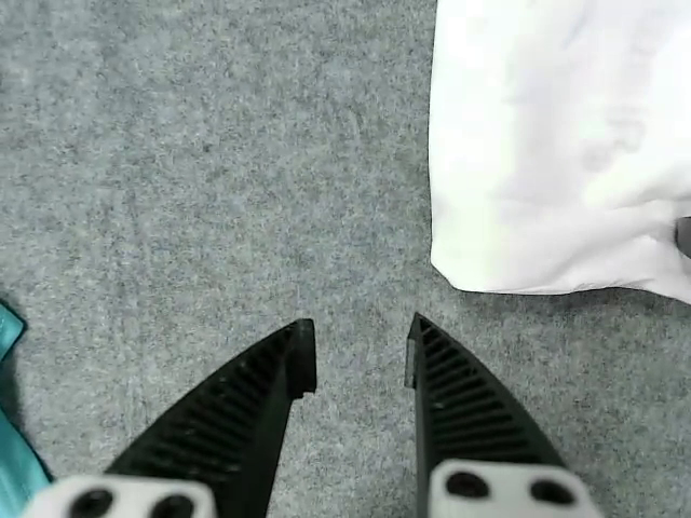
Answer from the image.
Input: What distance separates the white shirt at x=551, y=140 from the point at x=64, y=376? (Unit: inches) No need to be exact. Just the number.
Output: 10
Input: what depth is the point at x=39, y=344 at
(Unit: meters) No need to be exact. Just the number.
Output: 0.25
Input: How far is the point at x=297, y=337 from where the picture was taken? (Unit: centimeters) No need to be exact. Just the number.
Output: 12
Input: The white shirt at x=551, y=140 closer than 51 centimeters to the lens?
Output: yes
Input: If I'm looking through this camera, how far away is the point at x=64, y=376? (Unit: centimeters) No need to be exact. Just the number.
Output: 25
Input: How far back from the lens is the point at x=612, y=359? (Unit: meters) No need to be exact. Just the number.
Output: 0.24
